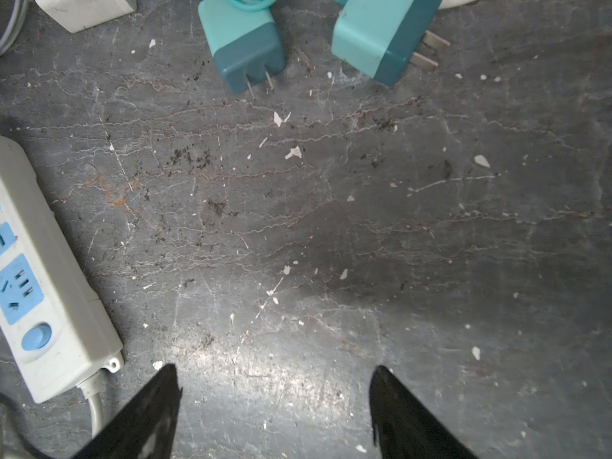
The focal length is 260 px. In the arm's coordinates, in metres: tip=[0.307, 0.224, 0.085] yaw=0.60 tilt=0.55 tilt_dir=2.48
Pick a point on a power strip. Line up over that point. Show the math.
Power strip: pixel (58, 329)
Spot straight below the gripper: (294, 317)
Offset right in the picture ≈ -0.148 m
Offset up in the picture ≈ -0.005 m
Picture right, in the arm's axes = (cos(yaw), sin(yaw)) = (cos(0.60), sin(0.60)) = (0.825, 0.565)
Picture up, in the arm's axes = (-sin(yaw), cos(yaw)) = (-0.565, 0.825)
Move = offset right * picture right + offset up * picture up = -0.148 * (0.825, 0.565) + (-0.005) * (-0.565, 0.825) = (-0.119, -0.088) m
New position = tip + move = (0.307, 0.224) + (-0.119, -0.088) = (0.188, 0.136) m
Distance to move = sqrt((-0.119)^2 + (-0.088)^2) = 0.148 m
Lined up to begin with (within 0.02 m)? 0.148 >= 0.02, so no
